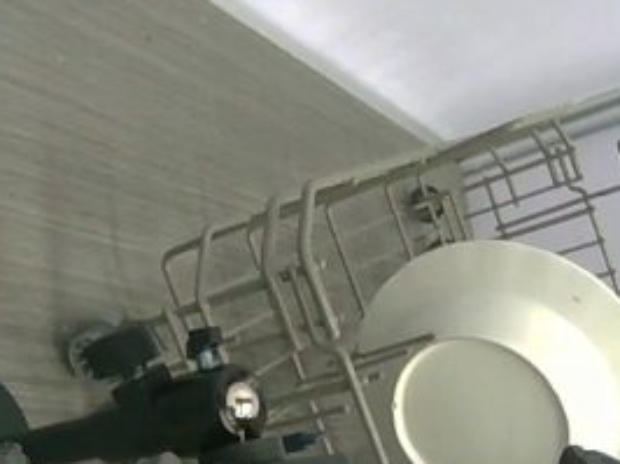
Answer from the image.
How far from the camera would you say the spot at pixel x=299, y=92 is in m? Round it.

approximately 0.76 meters

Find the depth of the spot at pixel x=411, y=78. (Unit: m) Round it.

approximately 0.92 meters

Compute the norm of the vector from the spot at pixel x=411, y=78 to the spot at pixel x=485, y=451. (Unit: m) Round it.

approximately 0.47 meters

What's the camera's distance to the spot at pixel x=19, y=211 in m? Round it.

approximately 0.47 meters

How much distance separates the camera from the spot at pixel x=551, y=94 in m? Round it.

approximately 0.98 meters

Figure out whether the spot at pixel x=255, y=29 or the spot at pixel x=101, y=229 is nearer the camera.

the spot at pixel x=101, y=229

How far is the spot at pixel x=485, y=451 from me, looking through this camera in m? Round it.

approximately 0.55 meters

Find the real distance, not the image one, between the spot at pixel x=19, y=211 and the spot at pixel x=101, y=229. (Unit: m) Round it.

approximately 0.06 meters

